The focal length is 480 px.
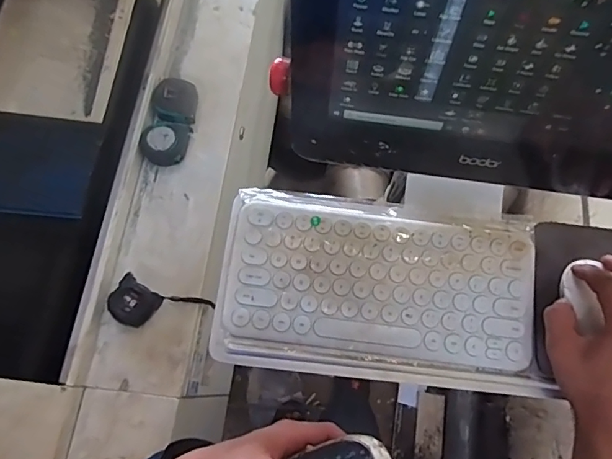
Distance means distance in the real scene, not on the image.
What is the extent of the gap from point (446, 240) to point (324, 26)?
240 mm

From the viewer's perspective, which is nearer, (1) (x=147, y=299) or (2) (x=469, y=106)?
(2) (x=469, y=106)

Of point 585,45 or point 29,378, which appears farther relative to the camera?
point 29,378

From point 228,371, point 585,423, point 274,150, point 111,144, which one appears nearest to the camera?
point 585,423

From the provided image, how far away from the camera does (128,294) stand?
2.446 feet

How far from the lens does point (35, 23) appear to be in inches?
34.26

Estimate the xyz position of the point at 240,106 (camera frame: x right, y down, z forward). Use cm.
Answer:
(-12.4, -23.6, 92.4)

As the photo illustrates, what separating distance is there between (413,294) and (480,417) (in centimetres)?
109.8

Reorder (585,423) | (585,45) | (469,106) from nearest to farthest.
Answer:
(585,45)
(469,106)
(585,423)

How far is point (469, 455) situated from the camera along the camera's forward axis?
1.344m

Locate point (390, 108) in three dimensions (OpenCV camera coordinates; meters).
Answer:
(0.066, -0.094, 0.370)

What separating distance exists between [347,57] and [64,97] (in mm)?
678

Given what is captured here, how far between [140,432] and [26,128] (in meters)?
0.544

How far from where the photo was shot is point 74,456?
71.1 cm

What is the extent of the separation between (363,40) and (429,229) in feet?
0.685

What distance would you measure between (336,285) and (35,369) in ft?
1.737

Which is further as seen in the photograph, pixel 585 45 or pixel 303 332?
pixel 303 332

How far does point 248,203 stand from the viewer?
0.470 metres

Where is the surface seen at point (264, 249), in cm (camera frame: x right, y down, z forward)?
(-3.9, 1.9, 45.8)

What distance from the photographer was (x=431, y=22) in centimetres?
29.7

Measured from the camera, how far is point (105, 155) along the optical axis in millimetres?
853

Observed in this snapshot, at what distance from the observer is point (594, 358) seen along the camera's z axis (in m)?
0.390

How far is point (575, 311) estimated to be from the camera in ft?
1.405
